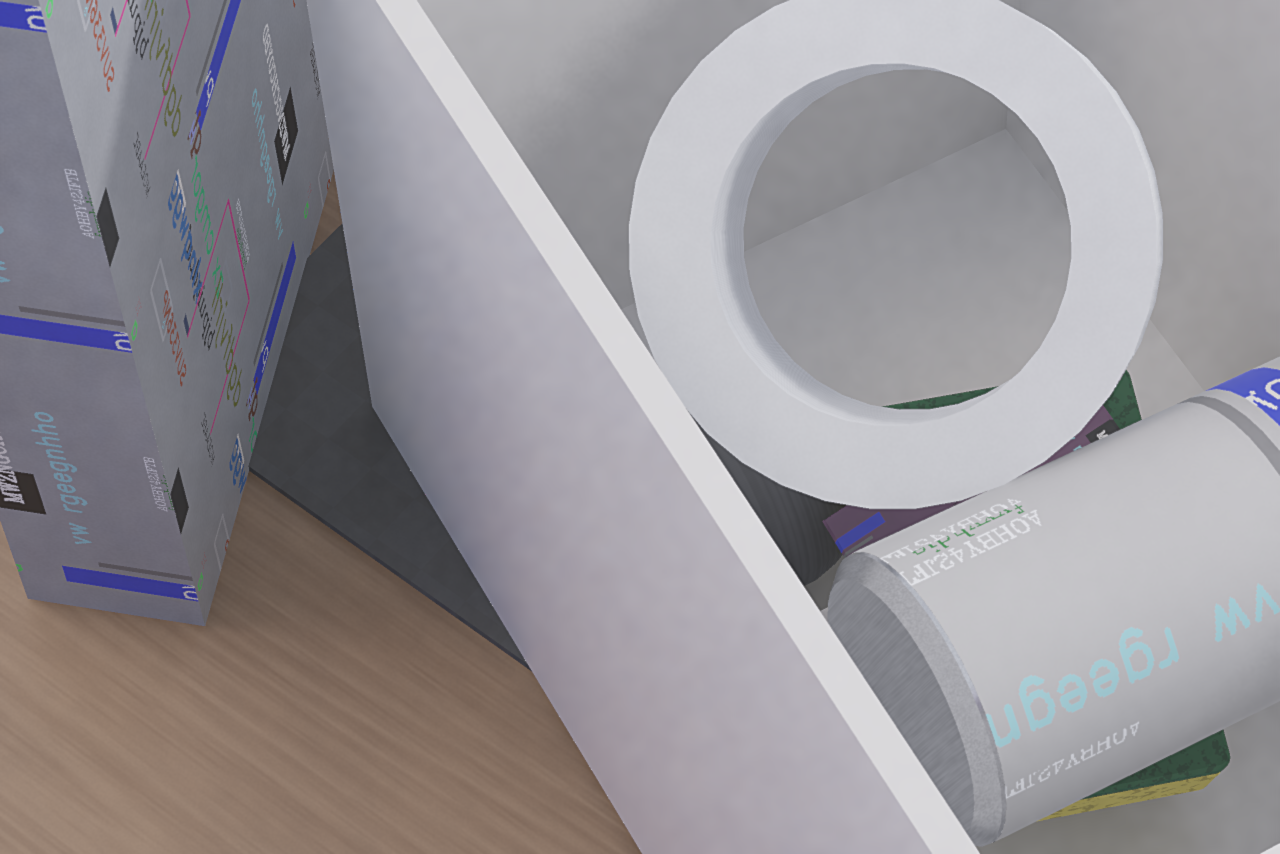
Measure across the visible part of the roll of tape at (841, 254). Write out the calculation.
Real size ~ 11.2 cm
Edge pixels: (629, 254), (1162, 254)
Size in the image = 1162 - 629 = 533 px
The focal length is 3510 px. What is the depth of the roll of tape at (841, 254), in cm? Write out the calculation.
Distance = focal length * real size / size in the image = 3510 * 11.2 / 533 = 73.8 cm
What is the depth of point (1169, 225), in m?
0.899
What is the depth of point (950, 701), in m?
0.696
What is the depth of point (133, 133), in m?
0.764
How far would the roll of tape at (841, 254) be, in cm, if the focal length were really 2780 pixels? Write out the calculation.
Distance = focal length * real size / size in the image = 2780 * 11.2 / 533 = 58.4 cm
